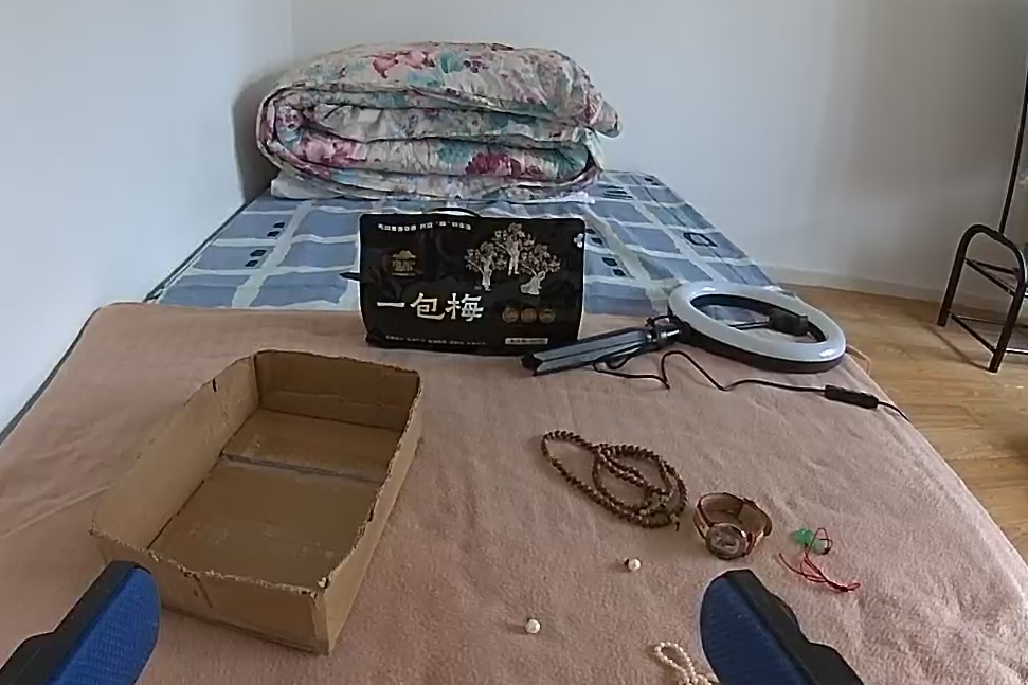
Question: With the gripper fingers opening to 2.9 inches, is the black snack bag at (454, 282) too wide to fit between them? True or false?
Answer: true

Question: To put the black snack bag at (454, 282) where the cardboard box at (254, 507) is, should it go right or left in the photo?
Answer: left

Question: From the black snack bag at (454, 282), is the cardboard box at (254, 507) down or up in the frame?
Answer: down

